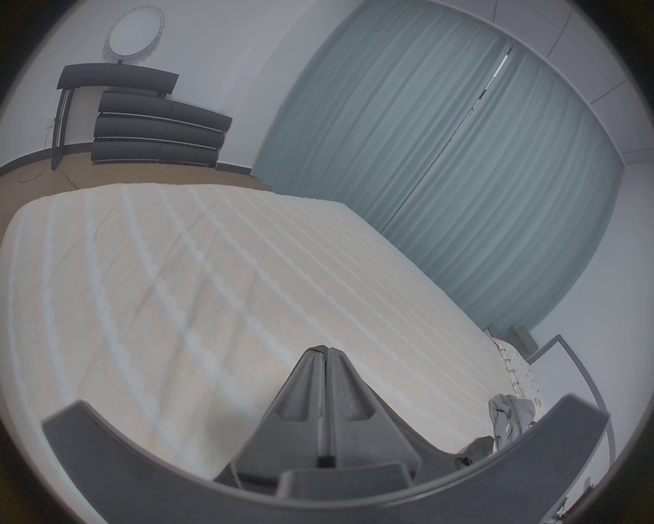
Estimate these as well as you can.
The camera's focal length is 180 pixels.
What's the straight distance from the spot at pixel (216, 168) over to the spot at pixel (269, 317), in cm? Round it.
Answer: 203
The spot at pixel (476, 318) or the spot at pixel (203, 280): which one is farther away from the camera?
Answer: spot at pixel (476, 318)
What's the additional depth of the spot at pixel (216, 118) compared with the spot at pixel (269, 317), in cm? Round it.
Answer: 91
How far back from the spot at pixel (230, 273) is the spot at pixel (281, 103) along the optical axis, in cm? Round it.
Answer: 120
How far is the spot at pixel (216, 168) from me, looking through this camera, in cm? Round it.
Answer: 156
